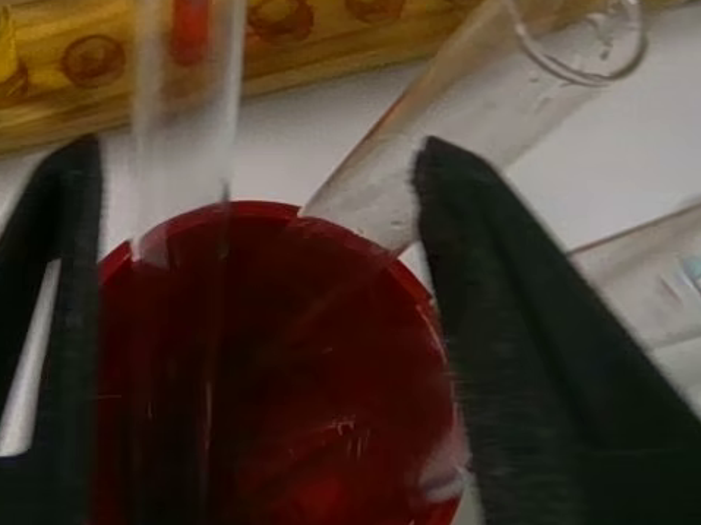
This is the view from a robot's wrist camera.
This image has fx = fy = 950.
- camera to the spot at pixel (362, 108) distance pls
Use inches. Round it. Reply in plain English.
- The spot at pixel (362, 108) appears at a camera distance of 12 in.
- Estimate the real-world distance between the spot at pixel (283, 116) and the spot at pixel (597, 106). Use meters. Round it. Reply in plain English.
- A string stretched from the spot at pixel (283, 116) to the spot at pixel (597, 106) would measure 0.10 m.
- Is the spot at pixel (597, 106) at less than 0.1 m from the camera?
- No.
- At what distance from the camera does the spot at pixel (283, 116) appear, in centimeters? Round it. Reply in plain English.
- The z-distance from the camera to the spot at pixel (283, 116) is 30 cm.
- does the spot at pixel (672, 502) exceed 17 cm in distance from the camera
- No.
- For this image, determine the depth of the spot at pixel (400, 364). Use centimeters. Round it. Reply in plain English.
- Looking through the camera, the spot at pixel (400, 364) is about 20 cm away.
